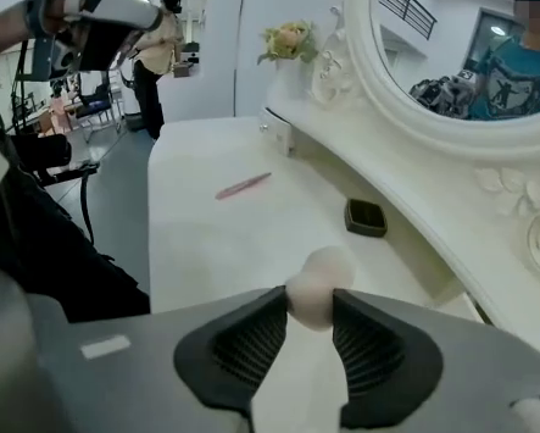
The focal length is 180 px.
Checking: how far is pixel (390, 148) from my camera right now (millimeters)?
269
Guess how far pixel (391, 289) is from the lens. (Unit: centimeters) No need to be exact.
20
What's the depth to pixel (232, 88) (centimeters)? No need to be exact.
131
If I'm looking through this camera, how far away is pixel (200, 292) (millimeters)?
197
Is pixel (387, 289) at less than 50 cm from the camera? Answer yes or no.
yes
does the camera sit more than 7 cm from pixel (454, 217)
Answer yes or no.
yes
